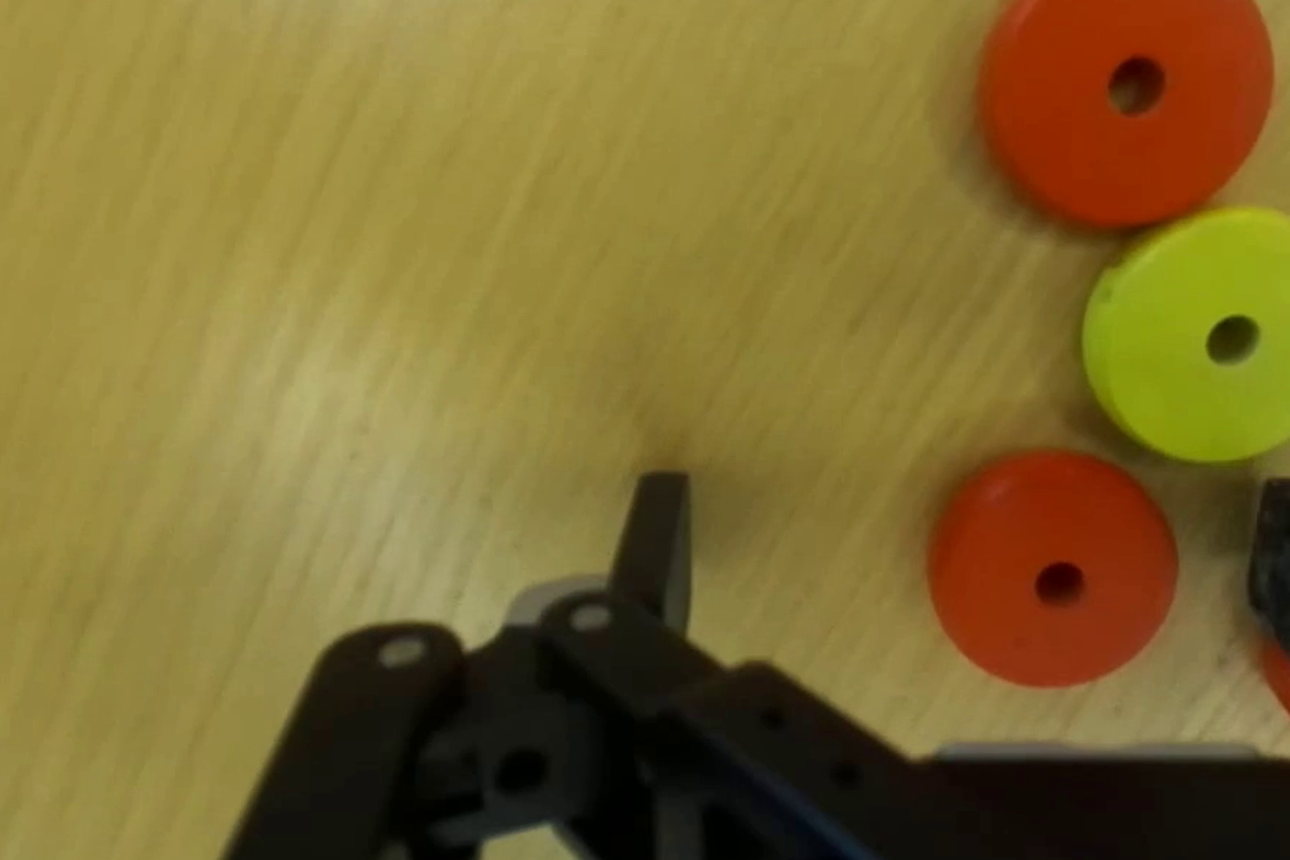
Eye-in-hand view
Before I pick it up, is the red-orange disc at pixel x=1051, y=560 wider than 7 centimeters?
no
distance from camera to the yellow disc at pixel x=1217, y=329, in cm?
Roughly 15.0 centimeters.
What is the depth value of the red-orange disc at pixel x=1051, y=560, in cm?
Estimated at 15.5 centimeters.
